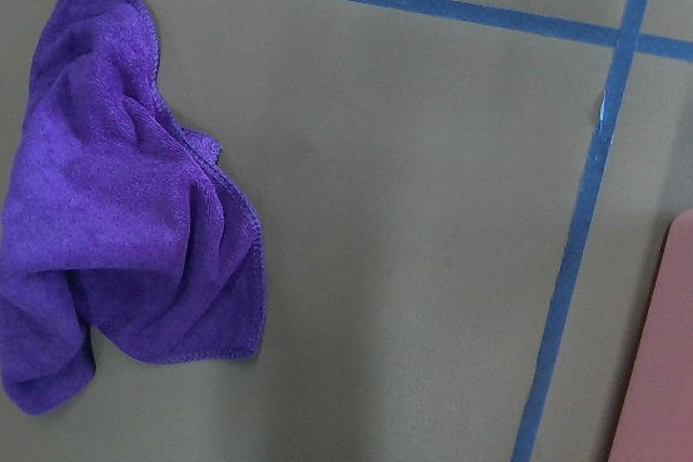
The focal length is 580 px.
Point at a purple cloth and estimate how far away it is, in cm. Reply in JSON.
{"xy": [130, 238], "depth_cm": 29.0}
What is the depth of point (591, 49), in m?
0.306
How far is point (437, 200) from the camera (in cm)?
32.1
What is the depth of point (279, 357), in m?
0.340
